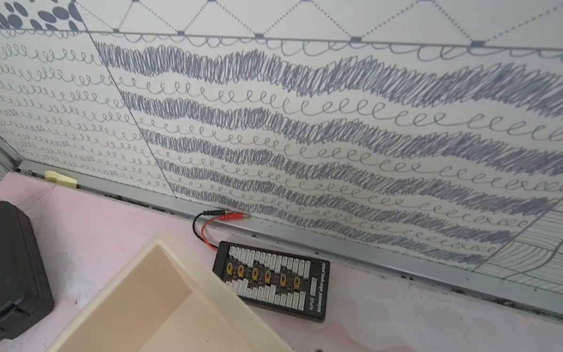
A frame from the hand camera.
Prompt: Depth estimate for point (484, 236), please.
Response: 37 centimeters

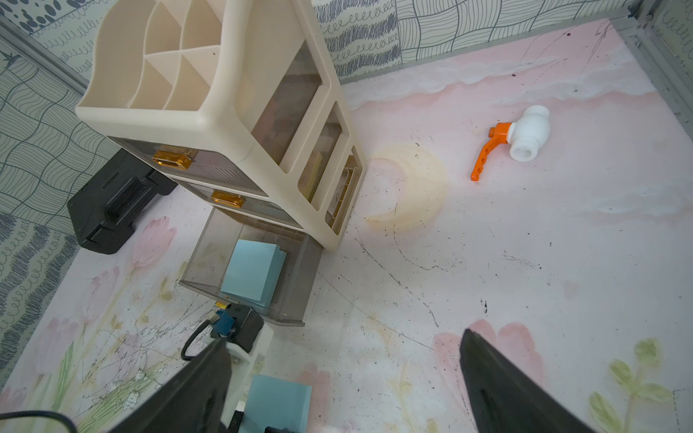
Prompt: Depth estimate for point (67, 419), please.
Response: 39 centimeters

